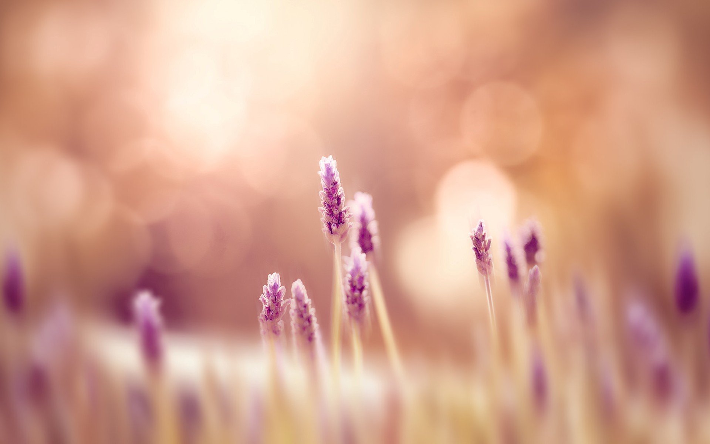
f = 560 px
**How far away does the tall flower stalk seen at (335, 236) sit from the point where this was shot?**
Close to 25.1 cm.

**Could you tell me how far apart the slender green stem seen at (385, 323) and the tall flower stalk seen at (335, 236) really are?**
The distance is about 5.2 cm.

